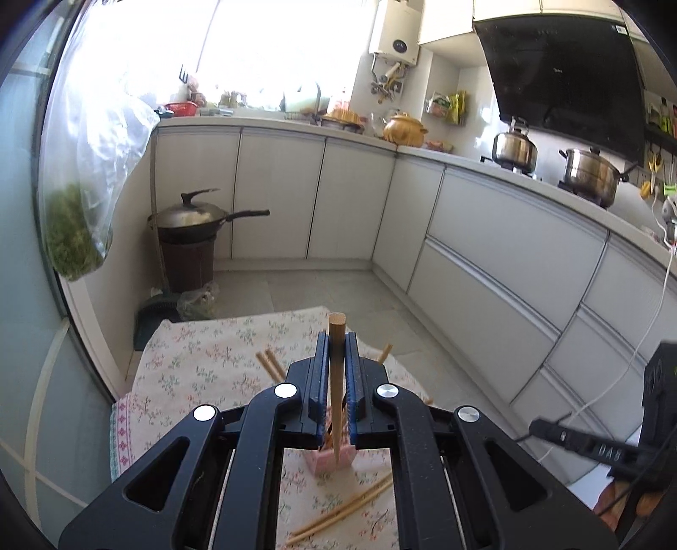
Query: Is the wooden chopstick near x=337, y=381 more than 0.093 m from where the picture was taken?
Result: yes
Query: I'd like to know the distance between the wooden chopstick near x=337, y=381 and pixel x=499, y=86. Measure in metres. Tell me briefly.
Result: That's roughly 1.582 m.
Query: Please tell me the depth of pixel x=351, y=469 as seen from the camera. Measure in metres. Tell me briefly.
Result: Around 0.335 m.
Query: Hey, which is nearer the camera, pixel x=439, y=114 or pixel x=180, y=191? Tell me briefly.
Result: Pixel x=180, y=191 is the nearer one.
